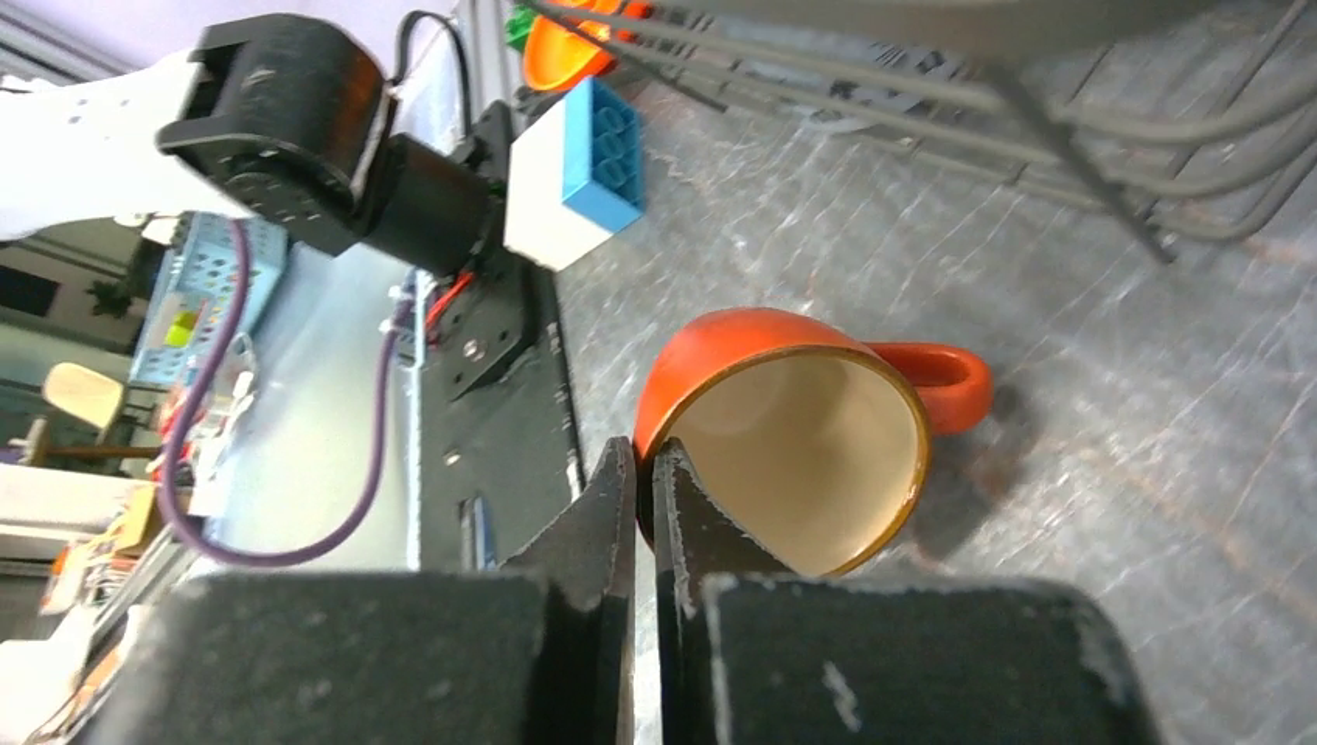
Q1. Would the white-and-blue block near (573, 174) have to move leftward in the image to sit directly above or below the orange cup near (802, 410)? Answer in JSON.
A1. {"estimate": "no"}

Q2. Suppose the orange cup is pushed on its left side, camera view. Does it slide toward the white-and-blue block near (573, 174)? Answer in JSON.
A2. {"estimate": "no"}

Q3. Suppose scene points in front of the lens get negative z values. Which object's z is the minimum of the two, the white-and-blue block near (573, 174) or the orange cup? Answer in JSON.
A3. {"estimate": "the white-and-blue block"}

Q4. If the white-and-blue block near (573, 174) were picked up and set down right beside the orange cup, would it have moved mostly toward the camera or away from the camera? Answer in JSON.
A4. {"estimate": "toward the camera"}

